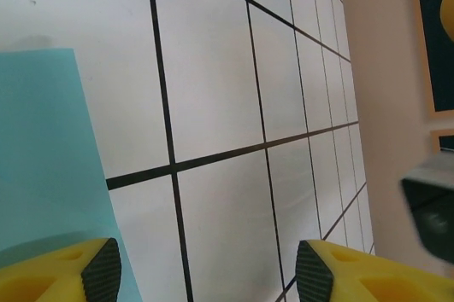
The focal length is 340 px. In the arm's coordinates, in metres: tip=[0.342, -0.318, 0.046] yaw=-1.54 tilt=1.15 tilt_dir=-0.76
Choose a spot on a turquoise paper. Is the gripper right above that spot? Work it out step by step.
Turquoise paper: pixel (17, 174)
Going straight down, the gripper lands at: (114, 247)
Gap right in the picture ≈ -0.036 m
Gap up in the picture ≈ 0.022 m
Picture right, in the arm's axes = (cos(yaw), sin(yaw)) = (cos(-1.54), sin(-1.54)) = (0.031, -1.000)
Picture up, in the arm's axes = (-sin(yaw), cos(yaw)) = (1.000, 0.031)
Move = gap right × picture right + gap up × picture up = -0.036 × (0.031, -1.000) + 0.022 × (1.000, 0.031) = (0.021, 0.037) m
Goal = tip + move = (0.342, -0.318) + (0.021, 0.037) = (0.363, -0.281) m
Length of the move = √(0.021² + 0.037²) = 0.043 m
Lined up (within 0.02 m)? 0.043 ≥ 0.02, so no
